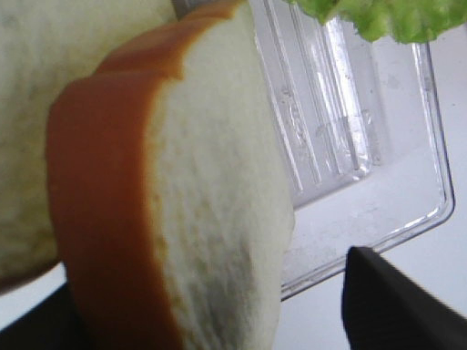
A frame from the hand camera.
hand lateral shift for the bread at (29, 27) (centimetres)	left 4.7
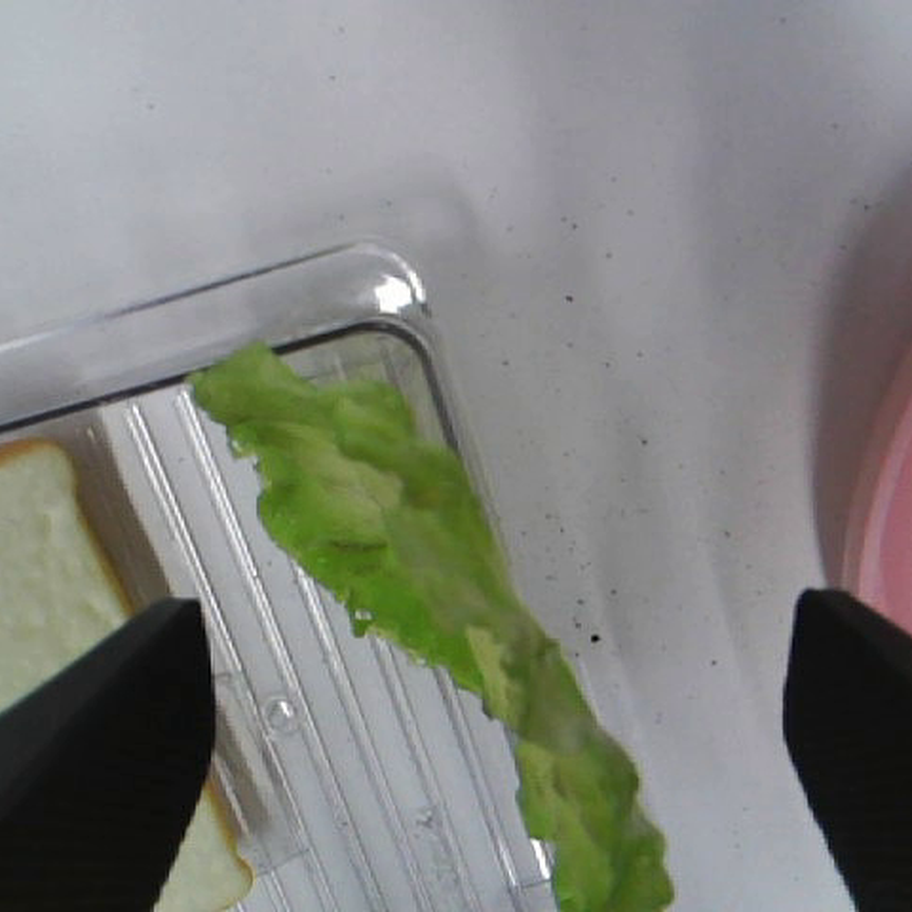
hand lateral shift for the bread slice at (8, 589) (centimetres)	left 8.8
